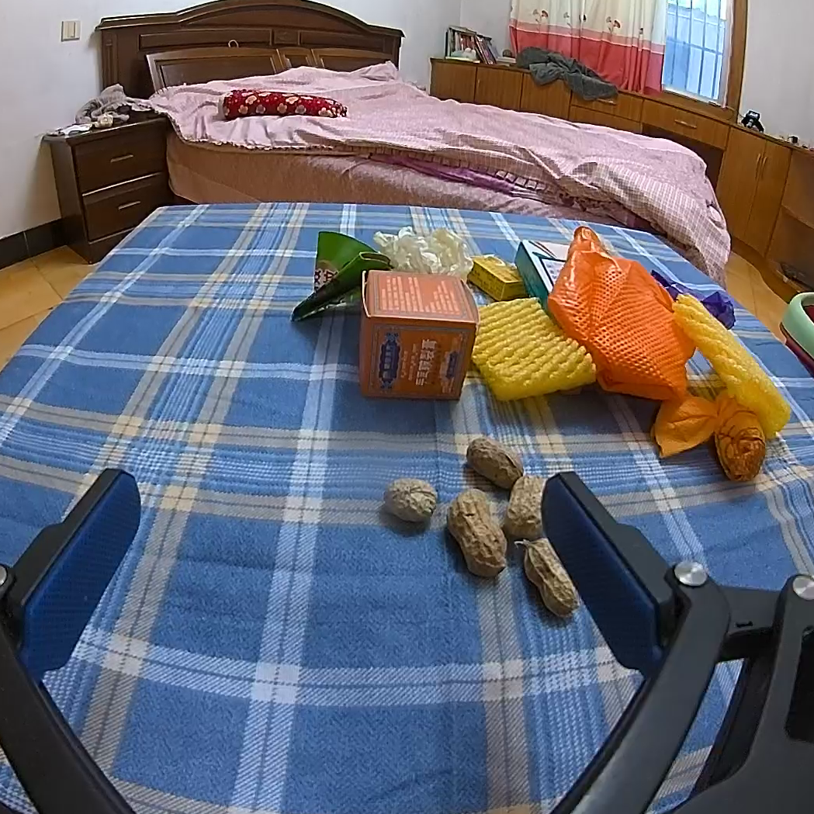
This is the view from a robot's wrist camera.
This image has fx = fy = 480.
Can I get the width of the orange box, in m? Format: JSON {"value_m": 0.049}
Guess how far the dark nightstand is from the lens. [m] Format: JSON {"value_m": 1.589}
